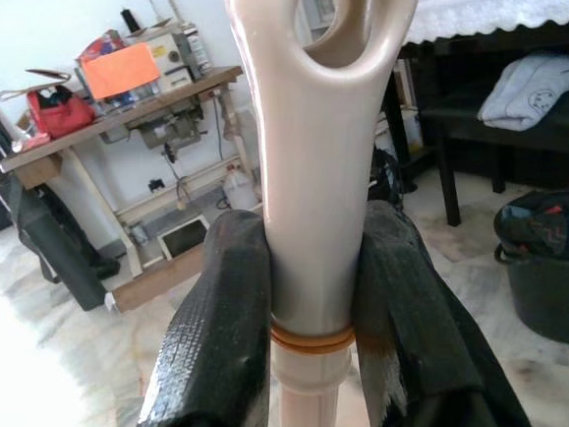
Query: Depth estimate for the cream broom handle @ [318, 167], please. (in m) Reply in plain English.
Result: The cream broom handle @ [318, 167] has a depth from the camera of 0.070 m.
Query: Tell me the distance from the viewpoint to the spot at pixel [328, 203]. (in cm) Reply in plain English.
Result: Measured from the camera, the spot at pixel [328, 203] is 7.4 cm away.
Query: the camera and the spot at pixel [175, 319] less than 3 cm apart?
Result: no
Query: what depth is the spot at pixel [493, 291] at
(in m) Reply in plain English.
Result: The camera is separated from the spot at pixel [493, 291] by 1.103 m.
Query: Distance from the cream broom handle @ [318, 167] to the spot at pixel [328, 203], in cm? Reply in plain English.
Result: The cream broom handle @ [318, 167] lies at a distance from the spot at pixel [328, 203] of about 0.7 cm.
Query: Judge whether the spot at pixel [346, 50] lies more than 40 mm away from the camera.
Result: yes
